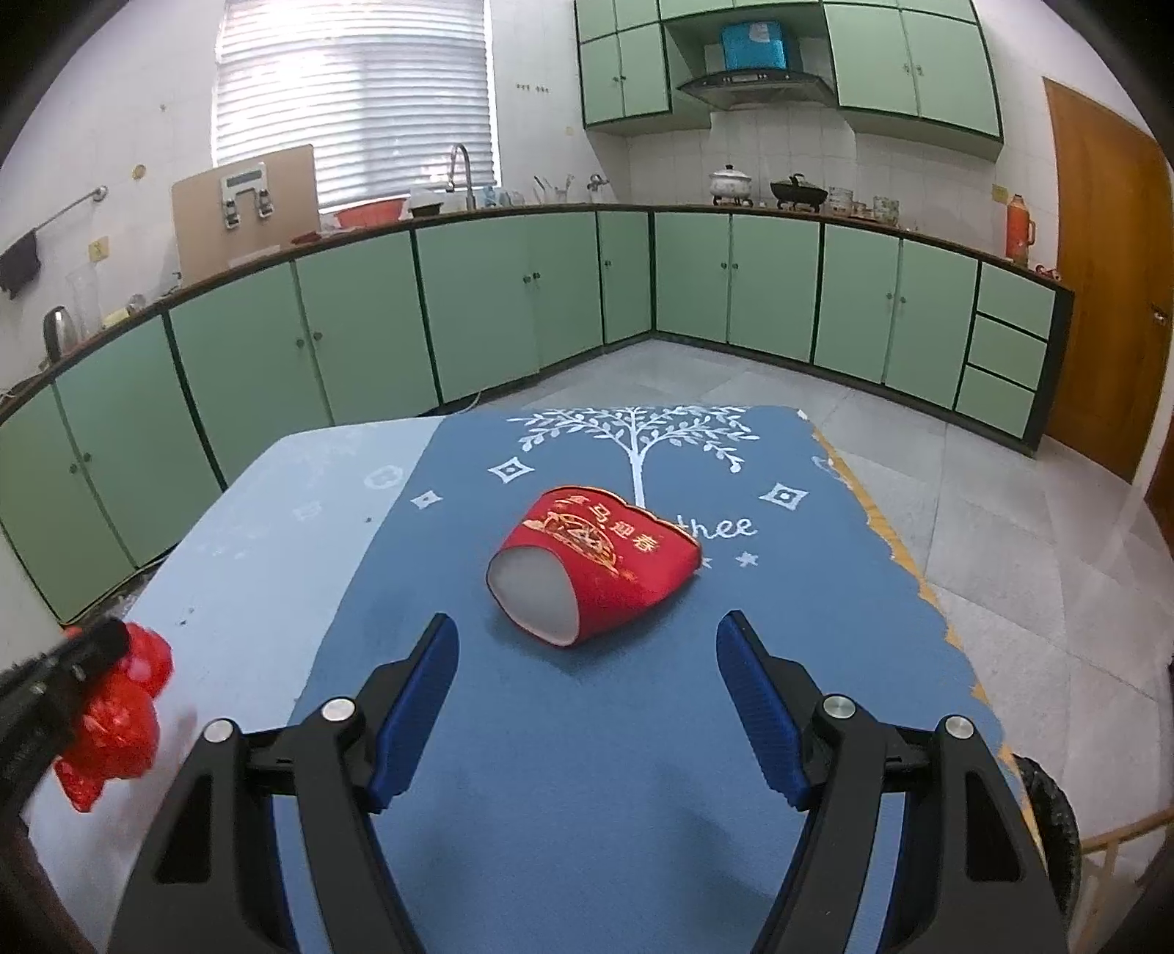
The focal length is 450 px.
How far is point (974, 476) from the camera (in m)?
1.183
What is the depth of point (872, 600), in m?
0.203
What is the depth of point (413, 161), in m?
1.579
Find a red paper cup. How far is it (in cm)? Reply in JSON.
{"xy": [588, 561], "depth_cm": 18.8}
